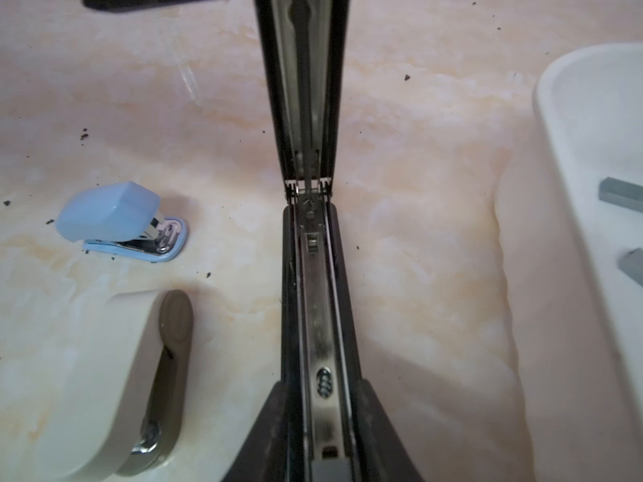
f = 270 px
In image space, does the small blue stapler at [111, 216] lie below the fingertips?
No
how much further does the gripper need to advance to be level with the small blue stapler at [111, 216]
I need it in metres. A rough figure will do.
0.06 metres
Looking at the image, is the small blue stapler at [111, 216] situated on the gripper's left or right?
Left
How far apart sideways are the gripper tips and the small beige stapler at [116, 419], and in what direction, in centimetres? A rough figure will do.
6 centimetres to the left
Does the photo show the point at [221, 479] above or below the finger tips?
Below
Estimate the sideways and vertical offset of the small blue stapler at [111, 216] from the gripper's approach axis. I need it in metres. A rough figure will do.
0.09 metres to the left, 0.04 metres up
